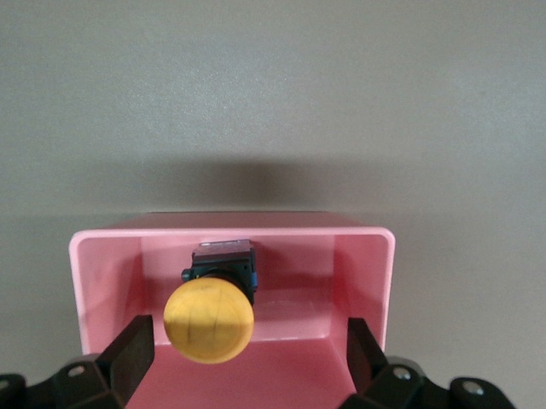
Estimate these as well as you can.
Along the gripper's own axes, the round orange-yellow cap located at 208,318 is offset from the fingertips by 1.7 centimetres left, 1.7 centimetres up and 2.7 centimetres back.
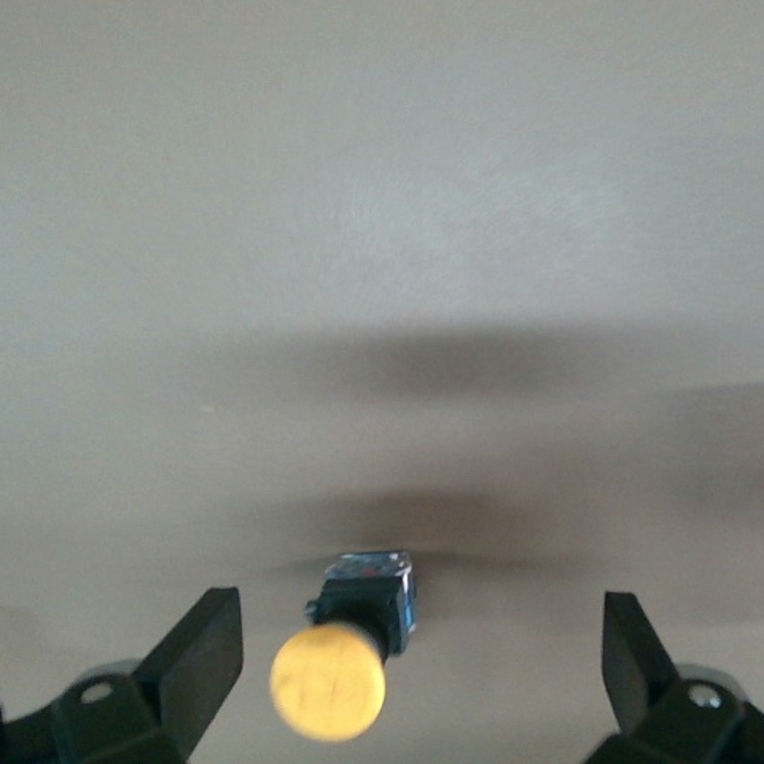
Along the gripper's own axes, the button located at 333,680 is offset from the fingertips by 3.4 centimetres left, 4.3 centimetres down and 3.5 centimetres forward.
